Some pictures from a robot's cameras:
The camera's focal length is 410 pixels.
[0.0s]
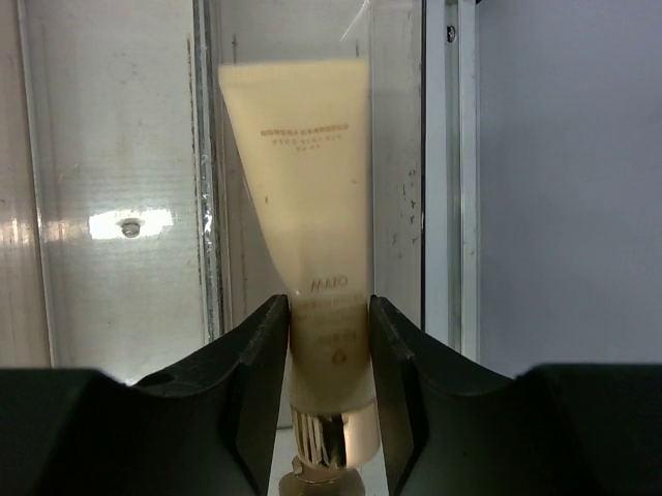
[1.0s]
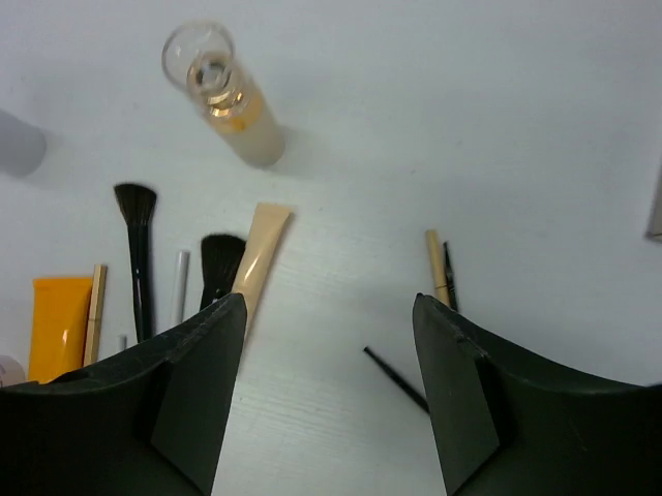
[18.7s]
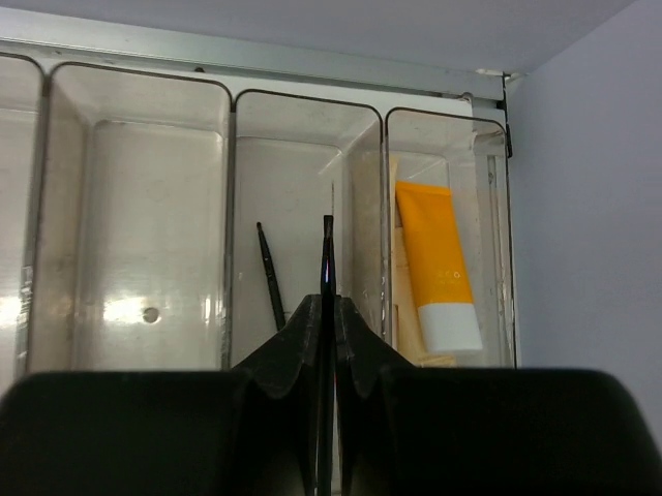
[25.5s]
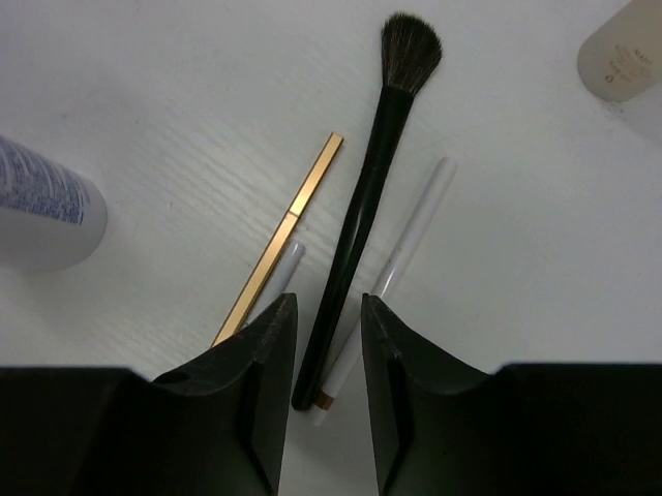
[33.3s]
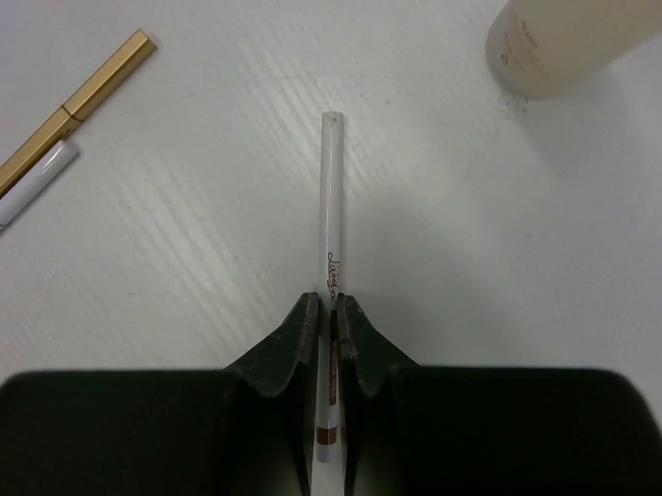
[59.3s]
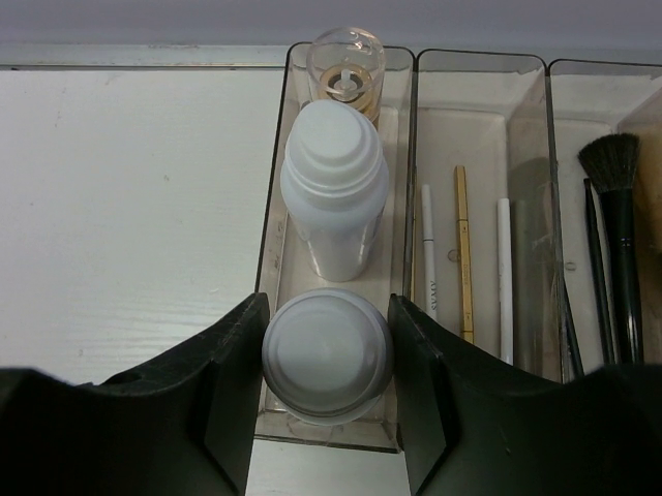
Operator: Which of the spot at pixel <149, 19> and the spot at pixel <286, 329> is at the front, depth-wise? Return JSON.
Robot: {"estimate": "spot at pixel <286, 329>"}
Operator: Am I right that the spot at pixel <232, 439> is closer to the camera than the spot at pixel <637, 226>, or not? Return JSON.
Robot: {"estimate": true}
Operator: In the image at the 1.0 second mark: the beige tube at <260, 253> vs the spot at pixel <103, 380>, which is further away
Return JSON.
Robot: {"estimate": "beige tube at <260, 253>"}
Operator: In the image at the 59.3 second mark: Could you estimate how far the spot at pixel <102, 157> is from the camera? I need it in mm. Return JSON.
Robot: {"estimate_mm": 302}
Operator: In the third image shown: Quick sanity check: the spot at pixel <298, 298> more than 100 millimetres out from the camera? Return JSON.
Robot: {"estimate": true}
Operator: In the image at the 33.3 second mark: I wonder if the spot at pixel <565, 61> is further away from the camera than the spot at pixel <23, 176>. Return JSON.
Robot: {"estimate": false}
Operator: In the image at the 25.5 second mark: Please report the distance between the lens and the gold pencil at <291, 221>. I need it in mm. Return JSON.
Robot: {"estimate_mm": 171}
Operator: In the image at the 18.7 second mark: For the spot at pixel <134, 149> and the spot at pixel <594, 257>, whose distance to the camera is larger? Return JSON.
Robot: {"estimate": "spot at pixel <594, 257>"}
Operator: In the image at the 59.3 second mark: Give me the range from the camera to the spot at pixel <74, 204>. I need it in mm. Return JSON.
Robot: {"estimate_mm": 293}
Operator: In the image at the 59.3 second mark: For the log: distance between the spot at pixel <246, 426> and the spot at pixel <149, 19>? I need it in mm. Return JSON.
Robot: {"estimate_mm": 341}
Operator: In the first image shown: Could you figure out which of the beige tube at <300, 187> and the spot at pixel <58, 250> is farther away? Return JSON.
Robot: {"estimate": "spot at pixel <58, 250>"}
